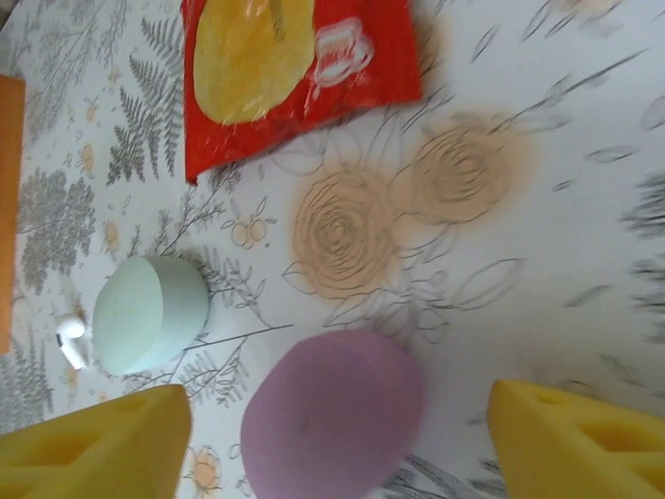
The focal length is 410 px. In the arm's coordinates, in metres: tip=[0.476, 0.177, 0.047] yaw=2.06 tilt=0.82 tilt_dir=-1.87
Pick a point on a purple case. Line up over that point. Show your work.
Purple case: at (333, 416)
Where the gripper would land: (352, 399)
Offset right in the picture: about -0.006 m
Offset up in the picture: about -0.006 m
Picture right, in the arm's axes = (cos(yaw), sin(yaw)) = (cos(2.06), sin(2.06)) = (-0.470, 0.883)
Picture up, in the arm's axes = (-sin(yaw), cos(yaw)) = (-0.883, -0.470)
Move = offset right * picture right + offset up * picture up = -0.006 * (-0.470, 0.883) + (-0.006) * (-0.883, -0.470) = (0.008, -0.002) m
Goal = tip + move = (0.476, 0.177) + (0.008, -0.002) = (0.484, 0.175) m
Length of the move = sqrt(0.008^2 + (-0.002)^2) = 0.008 m
Already lined up (within 0.02 m)? 0.008 < 0.02, so yes
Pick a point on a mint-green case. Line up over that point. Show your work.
Mint-green case: at (149, 312)
Where the gripper would land: (352, 399)
Offset right in the picture: about -0.093 m
Offset up in the picture: about 0.019 m
Picture right, in the arm's axes = (cos(yaw), sin(yaw)) = (cos(2.06), sin(2.06)) = (-0.470, 0.883)
Picture up, in the arm's axes = (-sin(yaw), cos(yaw)) = (-0.883, -0.470)
Move = offset right * picture right + offset up * picture up = -0.093 * (-0.470, 0.883) + 0.019 * (-0.883, -0.470) = (0.027, -0.091) m
Goal = tip + move = (0.476, 0.177) + (0.027, -0.091) = (0.503, 0.086) m
Length of the move = sqrt(0.027^2 + (-0.091)^2) = 0.095 m
Already lined up (within 0.02 m)? 0.095 >= 0.02, so no
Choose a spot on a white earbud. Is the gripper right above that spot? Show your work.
White earbud: at (71, 339)
Where the gripper would land: (352, 399)
Offset right in the picture: about -0.205 m
Offset up in the picture: about 0.000 m
Picture right, in the arm's axes = (cos(yaw), sin(yaw)) = (cos(2.06), sin(2.06)) = (-0.470, 0.883)
Picture up, in the arm's axes = (-sin(yaw), cos(yaw)) = (-0.883, -0.470)
Move = offset right * picture right + offset up * picture up = -0.205 * (-0.470, 0.883) + 0.000 * (-0.883, -0.470) = (0.096, -0.181) m
Goal = tip + move = (0.476, 0.177) + (0.096, -0.181) = (0.572, -0.004) m
Length of the move = sqrt(0.096^2 + (-0.181)^2) = 0.205 m
Lined up (within 0.02 m)? 0.205 >= 0.02, so no
